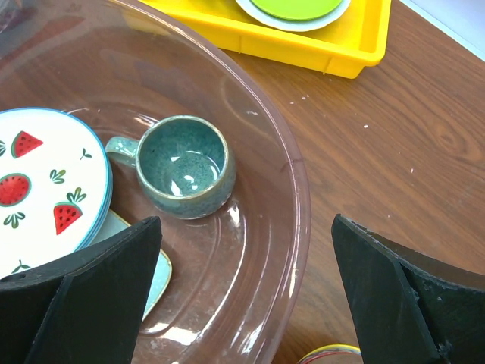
If the photo were rotated a quarter turn clockwise, would the plate at (56, 183) end up nearer the bottom or top? top
Which border of the frame, right or left, lies nearest the plate at (56, 183)? left
